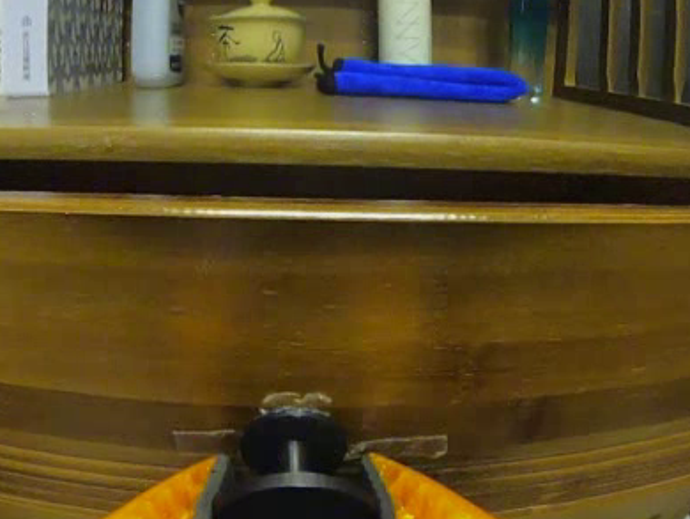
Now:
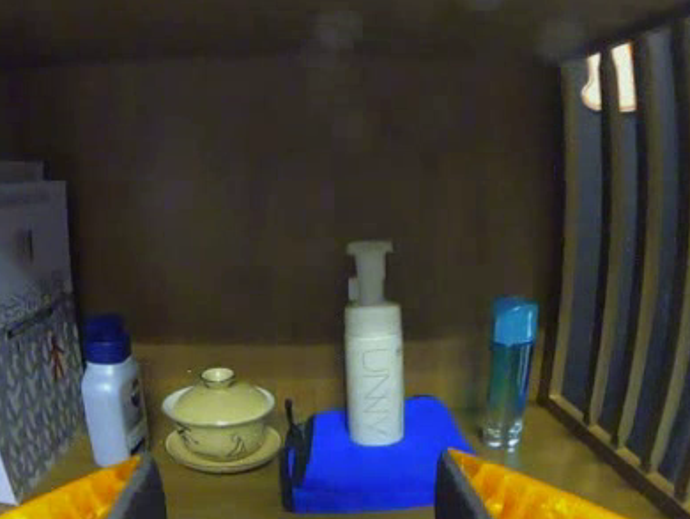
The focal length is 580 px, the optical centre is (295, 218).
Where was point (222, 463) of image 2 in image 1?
[259, 66]
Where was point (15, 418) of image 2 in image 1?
[66, 8]
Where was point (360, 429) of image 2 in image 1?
[390, 55]
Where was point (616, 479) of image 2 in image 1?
[636, 117]
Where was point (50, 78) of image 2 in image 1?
out of view
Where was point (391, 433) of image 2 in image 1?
[420, 58]
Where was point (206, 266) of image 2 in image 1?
out of view
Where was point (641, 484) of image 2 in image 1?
[663, 114]
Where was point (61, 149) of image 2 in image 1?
out of view
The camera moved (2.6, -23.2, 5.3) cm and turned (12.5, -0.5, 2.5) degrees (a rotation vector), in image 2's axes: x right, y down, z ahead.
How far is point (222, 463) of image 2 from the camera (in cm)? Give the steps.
In image 1: (259, 66)
Lens distortion: too large to triangulate
Estimated depth ≈ 38.1 cm
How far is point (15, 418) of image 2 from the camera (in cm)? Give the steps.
In image 1: (66, 8)
Lens distortion: too large to triangulate
Estimated depth ≈ 33.7 cm
